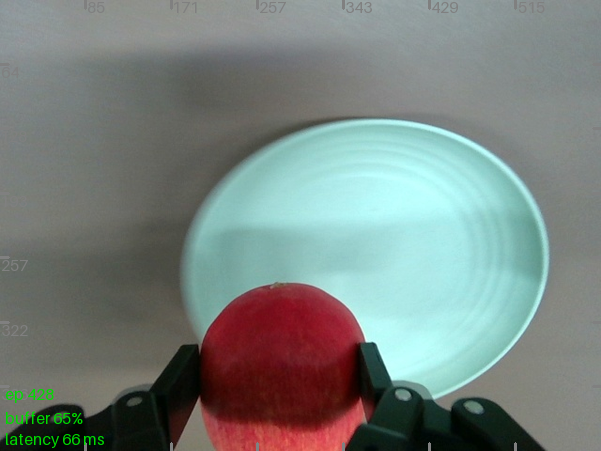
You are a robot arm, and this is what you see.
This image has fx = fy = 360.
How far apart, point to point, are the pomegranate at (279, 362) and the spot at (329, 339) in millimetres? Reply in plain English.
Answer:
The distance separating the pomegranate at (279, 362) and the spot at (329, 339) is roughly 21 mm.
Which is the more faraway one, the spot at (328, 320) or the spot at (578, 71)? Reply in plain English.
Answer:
Depth comparison of the spot at (328, 320) and the spot at (578, 71): the farther is the spot at (578, 71).
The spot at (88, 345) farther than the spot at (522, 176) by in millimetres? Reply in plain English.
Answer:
Along the optical axis, the spot at (88, 345) is offset behind the spot at (522, 176) by 74 mm.
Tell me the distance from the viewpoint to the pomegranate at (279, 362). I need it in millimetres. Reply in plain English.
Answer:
Relative to the camera, the pomegranate at (279, 362) sits at a depth of 131 mm.
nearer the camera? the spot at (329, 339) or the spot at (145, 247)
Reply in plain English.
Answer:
Looking at the spot at (329, 339) and the spot at (145, 247), what sits nearer the lens is the spot at (329, 339).
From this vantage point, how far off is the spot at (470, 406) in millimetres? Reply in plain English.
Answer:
The camera's distance to the spot at (470, 406) comes out to 103 mm.
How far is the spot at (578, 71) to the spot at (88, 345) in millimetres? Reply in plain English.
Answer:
The Euclidean distance from the spot at (578, 71) to the spot at (88, 345) measures 390 mm.
